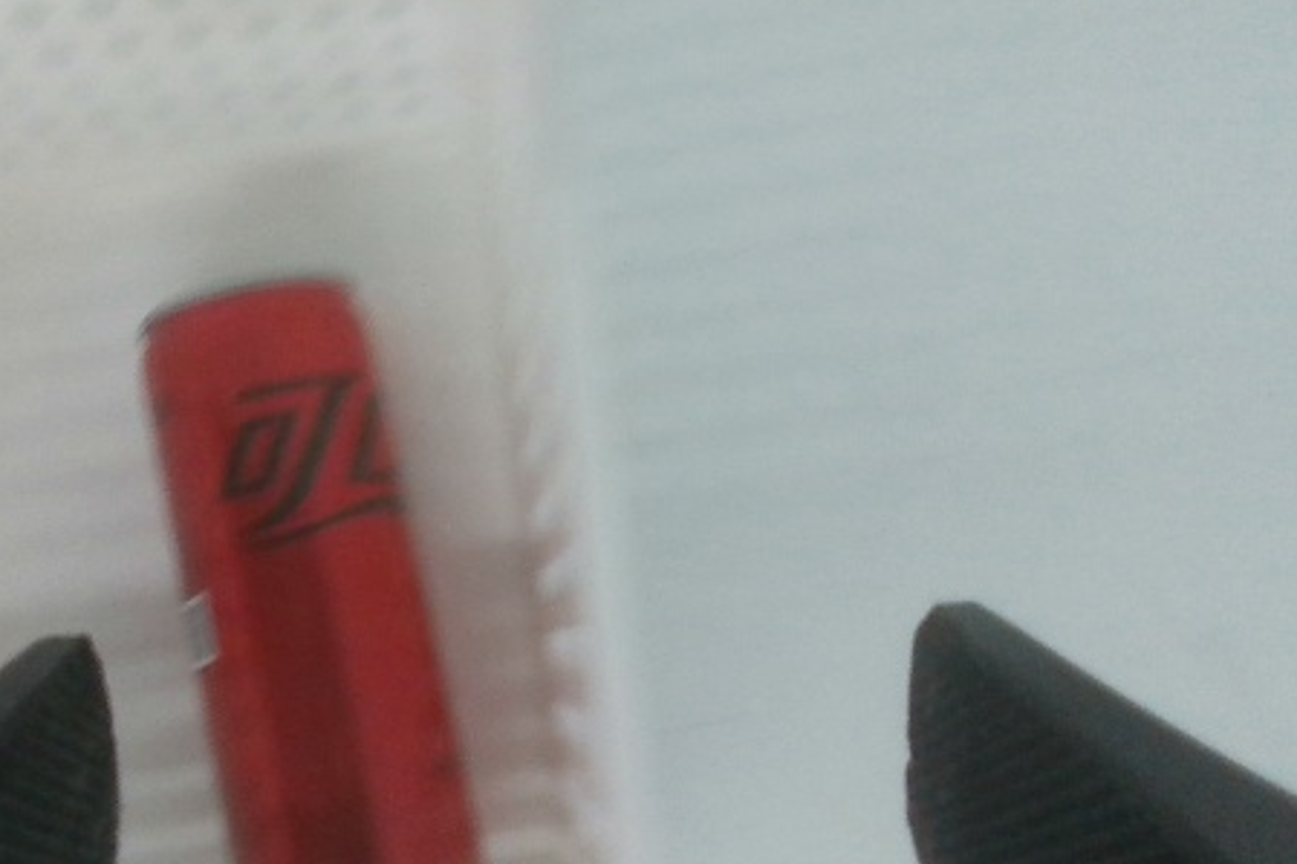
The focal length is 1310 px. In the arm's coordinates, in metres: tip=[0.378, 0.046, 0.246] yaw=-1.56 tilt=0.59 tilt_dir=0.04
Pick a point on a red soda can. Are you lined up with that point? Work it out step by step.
Red soda can: pixel (342, 767)
Spot straight below the gripper: (525, 702)
Offset right in the image: about -0.035 m
Offset up in the image: about -0.010 m
Image right, in the arm's axes = (cos(yaw), sin(yaw)) = (cos(-1.56), sin(-1.56)) = (0.011, -1.000)
Image up, in the arm's axes = (-sin(yaw), cos(yaw)) = (1.000, 0.011)
Move = offset right * image right + offset up * image up = -0.035 * (0.011, -1.000) + (-0.010) * (1.000, 0.011) = (-0.010, 0.035) m
Target = tip + move = (0.378, 0.046) + (-0.010, 0.035) = (0.368, 0.081) m
Length of the move = sqrt((-0.010)^2 + 0.035^2) = 0.036 m
Lined up (within 0.02 m)? 0.036 >= 0.02, so no
